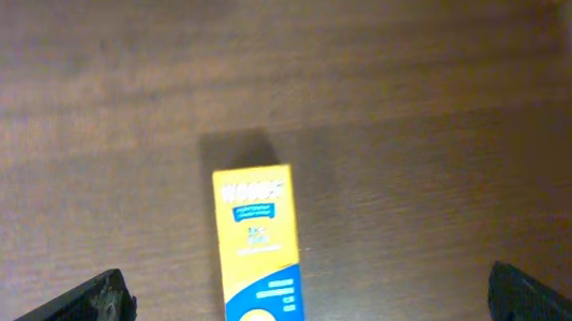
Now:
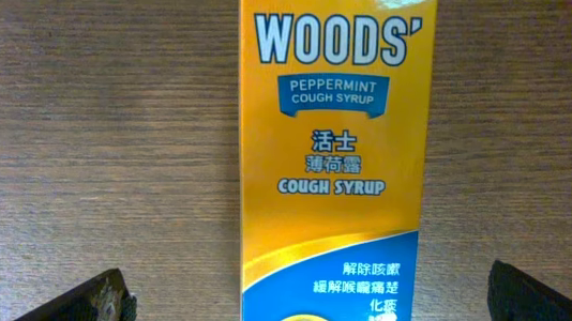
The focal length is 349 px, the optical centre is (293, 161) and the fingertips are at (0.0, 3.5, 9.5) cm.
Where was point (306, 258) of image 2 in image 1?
[252, 282]
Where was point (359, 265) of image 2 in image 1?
[275, 282]
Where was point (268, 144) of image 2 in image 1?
[230, 236]
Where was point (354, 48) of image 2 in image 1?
[259, 193]
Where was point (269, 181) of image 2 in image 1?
[232, 251]
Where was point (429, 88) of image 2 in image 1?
[292, 204]
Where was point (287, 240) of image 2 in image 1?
[243, 275]
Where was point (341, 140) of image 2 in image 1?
[259, 230]
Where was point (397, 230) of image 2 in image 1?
[289, 264]
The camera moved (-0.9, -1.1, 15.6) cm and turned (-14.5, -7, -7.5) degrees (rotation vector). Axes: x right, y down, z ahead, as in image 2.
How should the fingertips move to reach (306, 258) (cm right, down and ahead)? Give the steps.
In image 1: (252, 282)
Lens distortion: small
Corrected for the turn = (252, 282) rotated by (14.5, 7, 7.5) degrees = (287, 186)
Shift in y = 186 - 258 = -72 px
Pixels from centre = 186 - 161 = 25 px
Depth = (focal length × move down - pixels from centre × move ahead) / shift = (349 × (-1.1) - 25 × 15.6) / (-72) = (-383.9 - 390) / (-72) = -773.9 / (-72) = 10.7 cm
Right of the camera = (x - centre x) × depth / focal length = (306 - 293) × 10.7 / 349 = 0.4 cm
Down from the camera = (y - centre y) × depth / focal length = (258 - 161) × 10.7 / 349 = 3.0 cm
From the fingertips = (right, down, depth) - fingertips = (0.4, 3.0, 10.7) - (0.0, 3.5, 9.5) = (0.4, -0.5, 1.2) cm
Between the fingers? maybe
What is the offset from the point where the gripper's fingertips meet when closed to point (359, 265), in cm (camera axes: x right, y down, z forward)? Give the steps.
In image 1: (275, 282)
Lens distortion: small
Corrected for the turn = (275, 282) rotated by (14.5, 7, 7.5) degrees = (308, 189)
Shift in y = 189 - 265 = -76 px
Pixels from centre = 189 - 161 = 28 px
Depth = (focal length × move down - pixels from centre × move ahead) / shift = (349 × (-1.1) - 28 × 15.6) / (-76) = (-383.9 - 436.8) / (-76) = -820.7 / (-76) = 10.8 cm
Right of the camera = (x - centre x) × depth / focal length = (359 - 293) × 10.8 / 349 = 2.0 cm
Down from the camera = (y - centre y) × depth / focal length = (265 - 161) × 10.8 / 349 = 3.2 cm
From the fingertips = (right, down, depth) - fingertips = (2.0, 3.2, 10.8) - (0.0, 3.5, 9.5) = (2.0, -0.3, 1.3) cm
Between the fingers? maybe
